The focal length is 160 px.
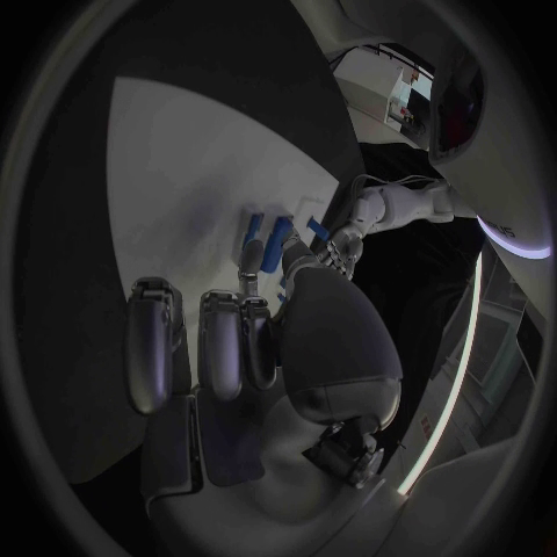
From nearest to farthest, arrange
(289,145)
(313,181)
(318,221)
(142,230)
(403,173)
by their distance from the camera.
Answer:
1. (142,230)
2. (289,145)
3. (313,181)
4. (318,221)
5. (403,173)

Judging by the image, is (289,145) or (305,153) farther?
(305,153)

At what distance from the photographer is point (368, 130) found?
42.19 inches

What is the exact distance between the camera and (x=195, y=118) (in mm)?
72

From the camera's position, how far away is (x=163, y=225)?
0.09 m

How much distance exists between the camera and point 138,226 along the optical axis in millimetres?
77

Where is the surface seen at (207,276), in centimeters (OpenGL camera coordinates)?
(-7.2, 0.1, -16.0)

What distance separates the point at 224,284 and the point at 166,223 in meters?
0.11

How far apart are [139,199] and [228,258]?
10.8cm

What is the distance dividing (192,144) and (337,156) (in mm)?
274

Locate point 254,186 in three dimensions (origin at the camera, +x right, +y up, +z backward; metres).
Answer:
(-0.019, 0.073, -0.145)

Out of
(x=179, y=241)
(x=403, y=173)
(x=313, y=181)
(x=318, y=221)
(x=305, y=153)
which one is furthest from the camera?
(x=403, y=173)

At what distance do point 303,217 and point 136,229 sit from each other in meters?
0.25

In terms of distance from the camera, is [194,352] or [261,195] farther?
[194,352]

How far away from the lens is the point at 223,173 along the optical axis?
0.11 m

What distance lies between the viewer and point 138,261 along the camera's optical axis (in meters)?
0.09

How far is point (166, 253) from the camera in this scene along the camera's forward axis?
10.5 centimetres

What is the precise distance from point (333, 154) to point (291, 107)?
0.507 ft

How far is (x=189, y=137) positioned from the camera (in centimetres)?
7.6

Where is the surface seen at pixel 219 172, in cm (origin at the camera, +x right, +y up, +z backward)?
(-4.3, 6.6, -10.8)

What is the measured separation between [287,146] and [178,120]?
11.8 centimetres

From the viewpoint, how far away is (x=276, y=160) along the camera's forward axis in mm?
149
